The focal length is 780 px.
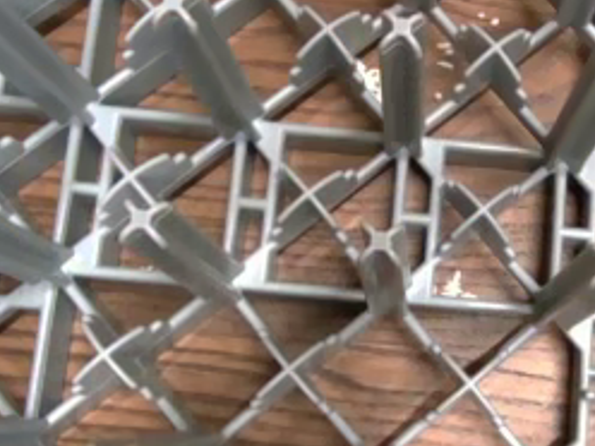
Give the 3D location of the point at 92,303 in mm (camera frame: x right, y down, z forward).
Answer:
(-62, 26, 261)

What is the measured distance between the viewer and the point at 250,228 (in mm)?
262

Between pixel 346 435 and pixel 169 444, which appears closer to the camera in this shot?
pixel 169 444

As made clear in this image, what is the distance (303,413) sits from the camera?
25.4cm

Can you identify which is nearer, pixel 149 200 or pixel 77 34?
pixel 149 200

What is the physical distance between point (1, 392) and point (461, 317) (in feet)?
0.467

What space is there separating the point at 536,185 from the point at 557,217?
15 mm

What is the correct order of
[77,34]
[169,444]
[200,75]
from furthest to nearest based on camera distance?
1. [77,34]
2. [200,75]
3. [169,444]

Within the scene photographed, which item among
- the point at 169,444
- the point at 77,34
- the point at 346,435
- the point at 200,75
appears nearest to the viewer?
the point at 169,444

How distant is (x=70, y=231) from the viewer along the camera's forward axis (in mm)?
265

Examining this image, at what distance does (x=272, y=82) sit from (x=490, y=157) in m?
0.078

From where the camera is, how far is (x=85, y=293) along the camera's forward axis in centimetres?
26.1

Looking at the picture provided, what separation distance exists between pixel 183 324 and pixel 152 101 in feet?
0.249

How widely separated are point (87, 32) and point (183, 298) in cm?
9.1

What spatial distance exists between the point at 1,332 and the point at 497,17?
0.193 metres

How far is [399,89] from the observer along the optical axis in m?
0.203

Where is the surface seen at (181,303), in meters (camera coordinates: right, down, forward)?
(-0.036, 0.026, 0.263)

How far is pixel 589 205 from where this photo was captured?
0.802ft

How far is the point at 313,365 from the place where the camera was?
9.83 inches

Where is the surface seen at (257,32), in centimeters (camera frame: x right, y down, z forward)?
(-1.2, -6.4, 28.3)

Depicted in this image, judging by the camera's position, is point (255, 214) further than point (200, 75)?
Yes

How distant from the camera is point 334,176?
10.06 inches

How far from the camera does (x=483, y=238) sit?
0.814 ft
